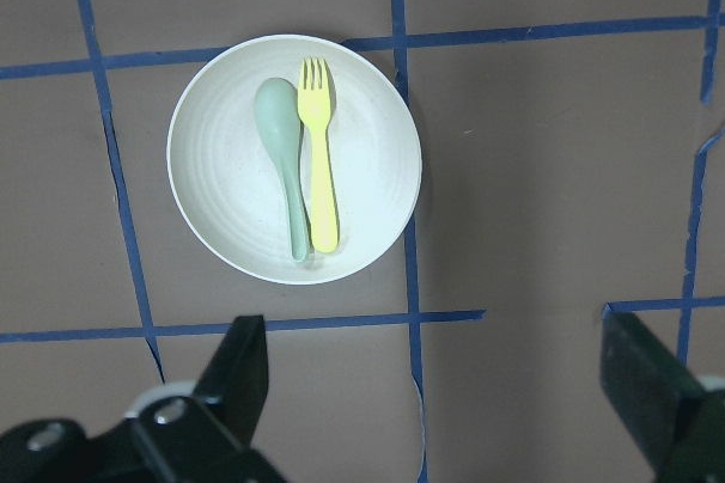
Q: Find the left/right offset of the fork relative to the tips of the gripper. Give it in metres. Return JSON. Use signs: + is right.
A: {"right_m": -0.078}
Q: The grey-green spoon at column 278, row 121 is the target. How far do I shift sideways and vertically to align (metres)? Return JSON. Count right and down as positive.
A: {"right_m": -0.106, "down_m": -0.037}
Q: Where is the plate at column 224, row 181 left-right relative to the gripper fingers, and how far (metres)? Return JSON. Use signs: + is right.
A: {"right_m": -0.156}
Q: From the hand camera, give the fork's vertical offset from the gripper centerline. Give it in metres. Return JSON. Count down as positive.
A: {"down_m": -0.044}
